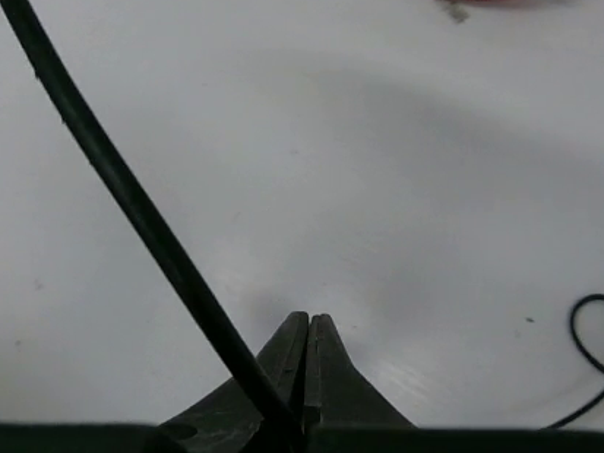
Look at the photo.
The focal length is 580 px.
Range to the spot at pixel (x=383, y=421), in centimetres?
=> 7.9
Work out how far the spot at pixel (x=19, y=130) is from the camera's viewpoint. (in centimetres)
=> 44.7
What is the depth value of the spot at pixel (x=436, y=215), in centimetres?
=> 33.9
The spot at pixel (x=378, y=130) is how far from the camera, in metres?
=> 0.371
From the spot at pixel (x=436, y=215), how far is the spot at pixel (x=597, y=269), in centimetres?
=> 9.4
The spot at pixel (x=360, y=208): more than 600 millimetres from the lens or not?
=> No
